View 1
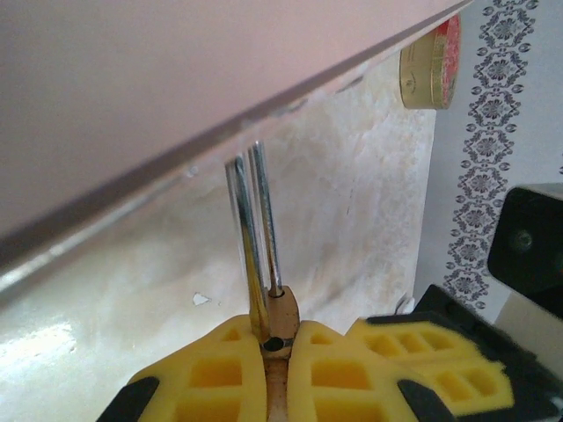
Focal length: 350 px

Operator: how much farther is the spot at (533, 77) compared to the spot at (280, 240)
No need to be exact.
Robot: 31 cm.
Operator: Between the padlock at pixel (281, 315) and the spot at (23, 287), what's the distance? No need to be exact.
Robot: 7 cm.
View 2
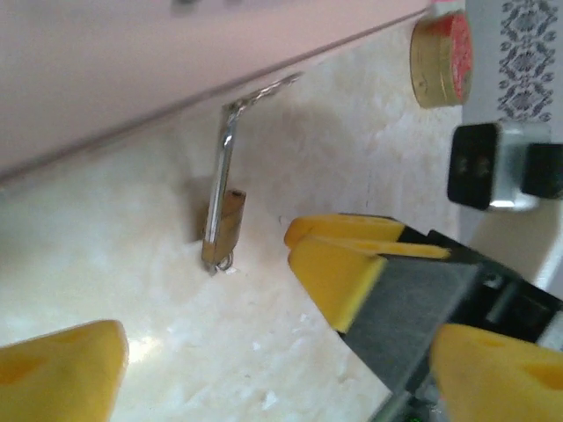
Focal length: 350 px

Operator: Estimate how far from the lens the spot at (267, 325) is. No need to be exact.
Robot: 22 cm.
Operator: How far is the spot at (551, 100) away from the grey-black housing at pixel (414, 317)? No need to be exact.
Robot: 58 cm.
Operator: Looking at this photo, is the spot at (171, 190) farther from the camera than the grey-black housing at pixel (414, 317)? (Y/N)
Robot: Y.
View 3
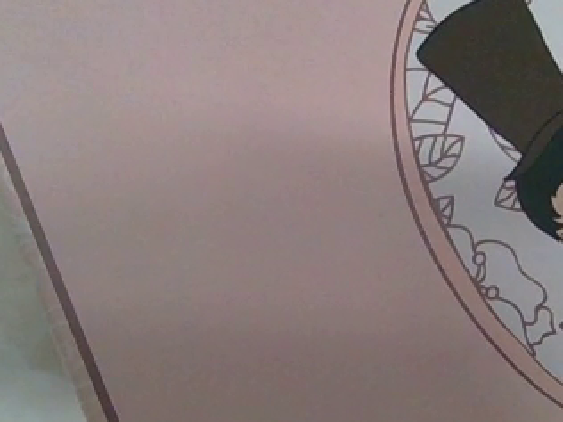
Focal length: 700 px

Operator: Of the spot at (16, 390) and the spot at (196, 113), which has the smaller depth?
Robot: The spot at (196, 113).
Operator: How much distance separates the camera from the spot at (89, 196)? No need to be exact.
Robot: 11 cm.
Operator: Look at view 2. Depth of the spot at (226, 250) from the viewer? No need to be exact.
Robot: 17 cm.
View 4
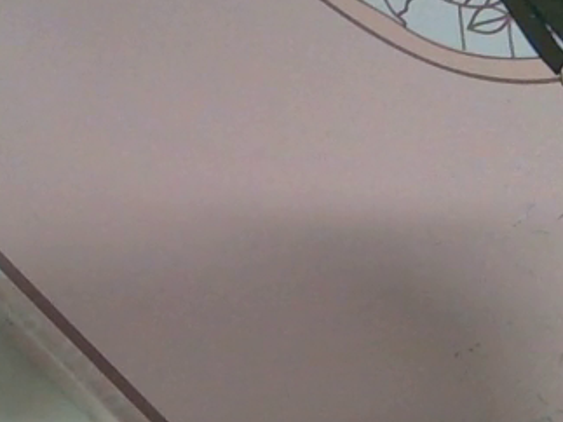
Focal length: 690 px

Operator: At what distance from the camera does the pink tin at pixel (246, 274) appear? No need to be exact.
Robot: 9 cm.
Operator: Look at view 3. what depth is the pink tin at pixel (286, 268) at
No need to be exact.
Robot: 11 cm.
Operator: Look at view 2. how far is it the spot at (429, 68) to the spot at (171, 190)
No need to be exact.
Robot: 32 cm.
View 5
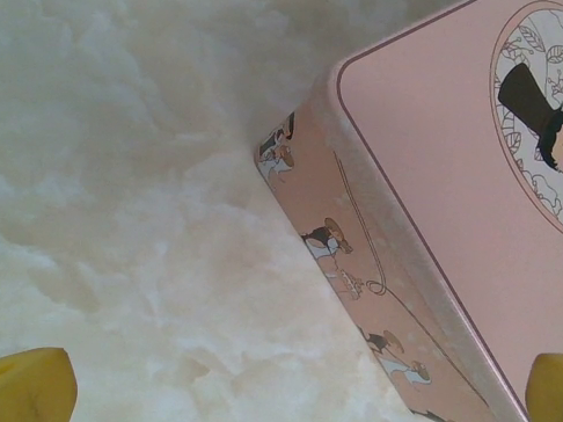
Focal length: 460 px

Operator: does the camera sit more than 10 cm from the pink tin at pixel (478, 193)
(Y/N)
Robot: Y.
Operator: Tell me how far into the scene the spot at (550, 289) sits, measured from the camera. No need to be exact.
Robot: 18 cm.
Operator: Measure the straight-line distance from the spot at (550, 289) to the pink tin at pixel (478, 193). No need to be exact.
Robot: 5 cm.
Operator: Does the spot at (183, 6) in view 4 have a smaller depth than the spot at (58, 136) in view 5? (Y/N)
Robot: Y.
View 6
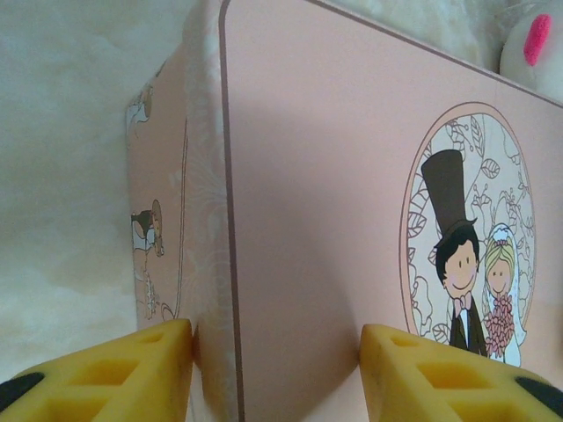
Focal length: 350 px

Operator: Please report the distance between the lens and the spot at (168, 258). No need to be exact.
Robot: 10 cm.
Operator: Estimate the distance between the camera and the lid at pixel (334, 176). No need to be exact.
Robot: 9 cm.
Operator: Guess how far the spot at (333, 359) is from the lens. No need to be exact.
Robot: 9 cm.
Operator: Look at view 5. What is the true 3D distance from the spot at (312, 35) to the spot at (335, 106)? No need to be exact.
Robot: 13 cm.
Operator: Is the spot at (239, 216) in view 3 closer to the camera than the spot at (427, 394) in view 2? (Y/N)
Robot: Y.
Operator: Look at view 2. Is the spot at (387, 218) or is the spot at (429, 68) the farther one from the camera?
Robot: The spot at (429, 68).
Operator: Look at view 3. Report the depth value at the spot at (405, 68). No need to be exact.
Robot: 13 cm.
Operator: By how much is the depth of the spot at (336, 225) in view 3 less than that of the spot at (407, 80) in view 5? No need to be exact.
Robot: 6 cm.
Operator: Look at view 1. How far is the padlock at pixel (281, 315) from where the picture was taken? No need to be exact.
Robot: 8 cm.
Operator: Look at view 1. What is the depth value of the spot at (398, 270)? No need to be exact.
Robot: 47 cm.
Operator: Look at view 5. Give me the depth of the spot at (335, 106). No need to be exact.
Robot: 16 cm.
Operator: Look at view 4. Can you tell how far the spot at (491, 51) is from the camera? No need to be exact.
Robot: 11 cm.
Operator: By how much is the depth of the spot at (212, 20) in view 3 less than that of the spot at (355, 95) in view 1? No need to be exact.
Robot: 14 cm.
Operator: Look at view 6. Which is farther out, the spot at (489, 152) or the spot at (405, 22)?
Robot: The spot at (405, 22).
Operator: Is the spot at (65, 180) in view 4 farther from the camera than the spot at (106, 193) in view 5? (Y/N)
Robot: N.
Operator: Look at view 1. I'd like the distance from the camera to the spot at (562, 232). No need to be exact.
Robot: 12 cm.
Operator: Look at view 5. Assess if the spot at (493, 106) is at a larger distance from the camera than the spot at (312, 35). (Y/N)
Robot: N.
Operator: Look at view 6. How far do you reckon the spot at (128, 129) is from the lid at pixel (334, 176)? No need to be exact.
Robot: 9 cm.
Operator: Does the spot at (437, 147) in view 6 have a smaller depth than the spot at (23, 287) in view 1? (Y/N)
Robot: N.
